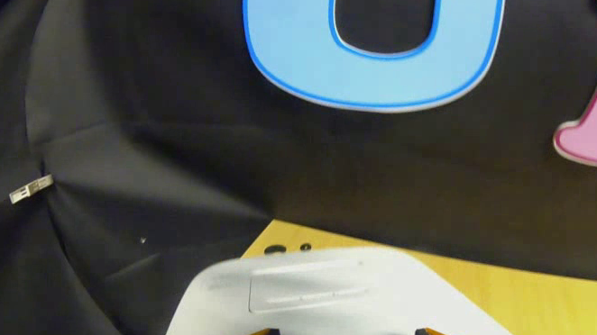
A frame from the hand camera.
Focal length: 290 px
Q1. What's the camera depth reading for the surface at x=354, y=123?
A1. 14.3 inches

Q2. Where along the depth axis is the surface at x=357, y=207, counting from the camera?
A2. 18.7 inches

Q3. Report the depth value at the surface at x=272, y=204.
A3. 21.6 inches

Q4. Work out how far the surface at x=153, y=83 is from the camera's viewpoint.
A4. 16.9 inches

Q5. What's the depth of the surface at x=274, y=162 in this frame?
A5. 18.1 inches

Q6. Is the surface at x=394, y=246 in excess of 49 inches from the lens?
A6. no

